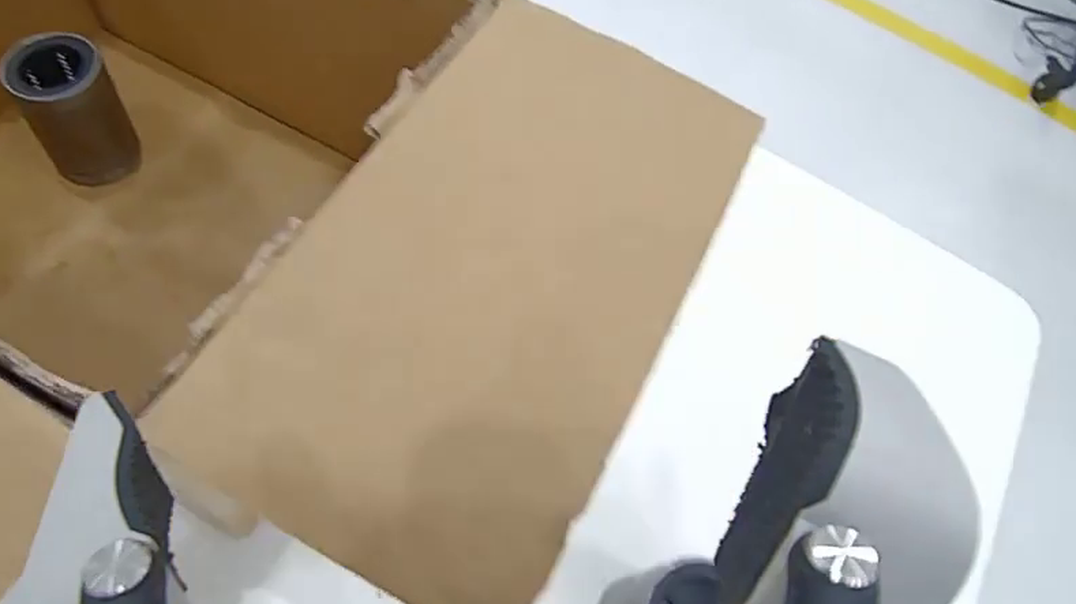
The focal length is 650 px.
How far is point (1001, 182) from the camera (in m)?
1.388
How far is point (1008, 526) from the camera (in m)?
1.011
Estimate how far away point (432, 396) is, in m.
0.187
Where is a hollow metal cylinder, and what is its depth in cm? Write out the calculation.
Location: (53, 72)
Edge pixels: (32, 129), (115, 87)
Size in pixels = √((115 - 32)² + (129 - 87)²) = 93 px
Real size ≈ 4.8 cm
Distance from the camera = focal length · real size / size in pixels = 650 · 4.8 / 93 = 33.5 cm
